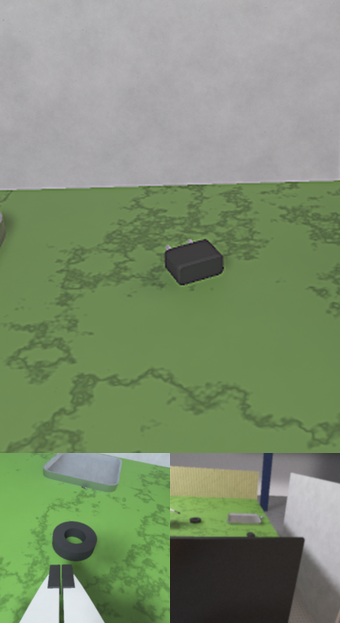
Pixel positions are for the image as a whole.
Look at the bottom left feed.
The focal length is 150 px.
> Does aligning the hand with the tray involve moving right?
Yes.
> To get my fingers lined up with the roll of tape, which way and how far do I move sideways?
Right: 1.7 centimetres.
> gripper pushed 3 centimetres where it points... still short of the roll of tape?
Yes.
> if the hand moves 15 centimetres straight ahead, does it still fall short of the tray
Yes.
